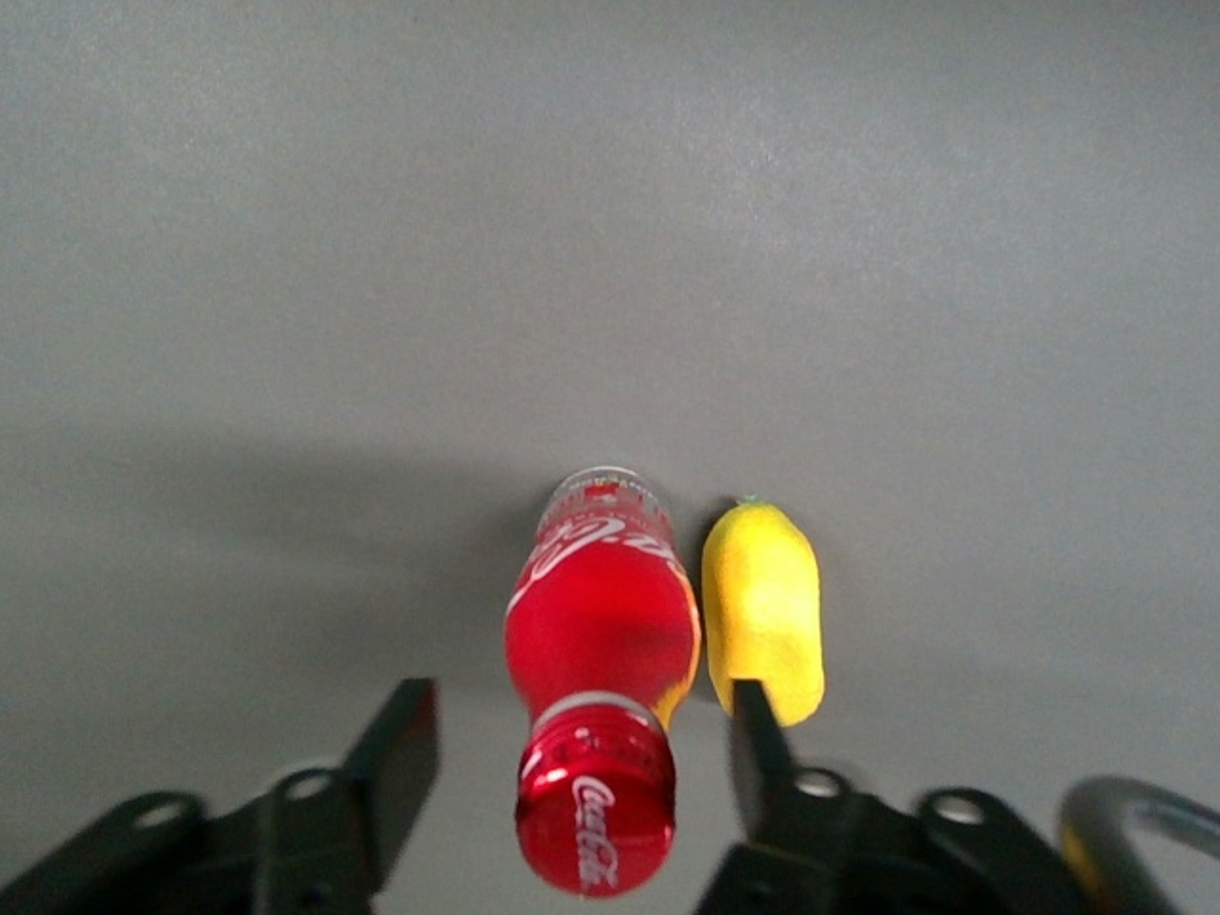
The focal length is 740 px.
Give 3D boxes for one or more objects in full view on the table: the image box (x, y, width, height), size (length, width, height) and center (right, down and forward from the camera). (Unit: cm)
1. red coca-cola bottle: [505, 467, 195, 429]; [4.4, 3.6, 17.9]; [-0.2, 3.5, 20.2] cm

